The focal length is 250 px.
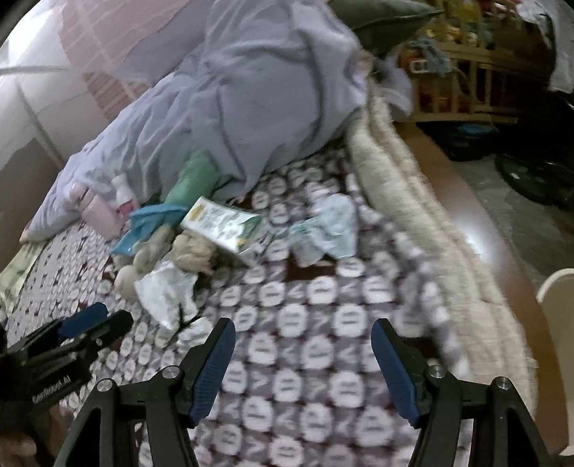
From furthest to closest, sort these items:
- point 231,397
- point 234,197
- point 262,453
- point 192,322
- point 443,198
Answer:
point 234,197 → point 443,198 → point 192,322 → point 231,397 → point 262,453

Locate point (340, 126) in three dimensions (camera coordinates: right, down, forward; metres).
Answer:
(0.062, -0.129, 0.268)

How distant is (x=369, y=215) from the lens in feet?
0.71

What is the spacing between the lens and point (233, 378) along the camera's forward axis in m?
0.17

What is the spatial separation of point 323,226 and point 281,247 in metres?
0.06

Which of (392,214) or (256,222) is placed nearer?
(392,214)

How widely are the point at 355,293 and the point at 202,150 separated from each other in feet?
0.89

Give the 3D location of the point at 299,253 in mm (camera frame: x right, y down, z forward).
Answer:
(12, 20, 237)

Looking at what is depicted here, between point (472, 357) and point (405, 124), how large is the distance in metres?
0.35

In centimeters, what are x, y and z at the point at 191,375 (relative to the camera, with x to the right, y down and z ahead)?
(-3.5, 4.9, 7.1)

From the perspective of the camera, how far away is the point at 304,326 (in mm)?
189

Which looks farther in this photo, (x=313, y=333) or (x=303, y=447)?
(x=313, y=333)

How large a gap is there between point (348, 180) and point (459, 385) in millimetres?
228

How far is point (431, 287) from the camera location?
138mm

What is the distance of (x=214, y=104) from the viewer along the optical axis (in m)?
0.30

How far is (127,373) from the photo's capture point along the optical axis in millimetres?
221

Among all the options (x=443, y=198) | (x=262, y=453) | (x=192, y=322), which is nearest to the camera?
(x=262, y=453)

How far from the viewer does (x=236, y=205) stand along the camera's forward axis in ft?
1.10

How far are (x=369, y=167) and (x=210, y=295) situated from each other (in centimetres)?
21.5

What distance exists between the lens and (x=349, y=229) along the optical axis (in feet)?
0.72

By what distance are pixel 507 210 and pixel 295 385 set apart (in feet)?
3.21

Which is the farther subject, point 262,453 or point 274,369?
point 274,369

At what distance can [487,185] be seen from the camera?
0.75 meters
